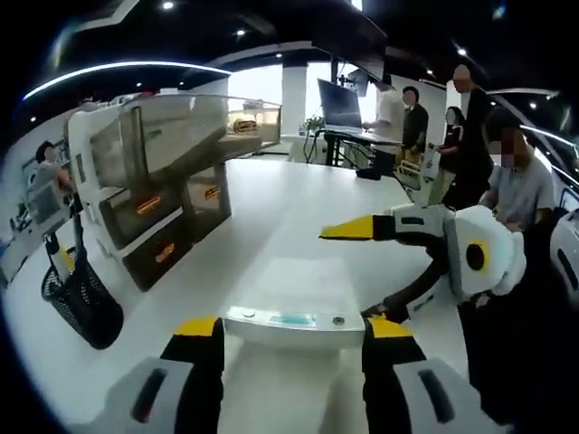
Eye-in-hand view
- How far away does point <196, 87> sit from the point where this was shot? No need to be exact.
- The photo places point <196, 87> at a depth of 378 cm.
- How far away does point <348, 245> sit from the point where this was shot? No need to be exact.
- The photo places point <348, 245> at a depth of 29 cm.
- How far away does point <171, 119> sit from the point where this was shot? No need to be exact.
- The photo places point <171, 119> at a depth of 9 cm.
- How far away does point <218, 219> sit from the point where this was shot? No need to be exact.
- The photo places point <218, 219> at a depth of 32 cm.
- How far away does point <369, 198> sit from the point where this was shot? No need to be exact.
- The photo places point <369, 198> at a depth of 45 cm.
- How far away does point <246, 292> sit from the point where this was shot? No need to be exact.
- The photo places point <246, 292> at a depth of 21 cm.
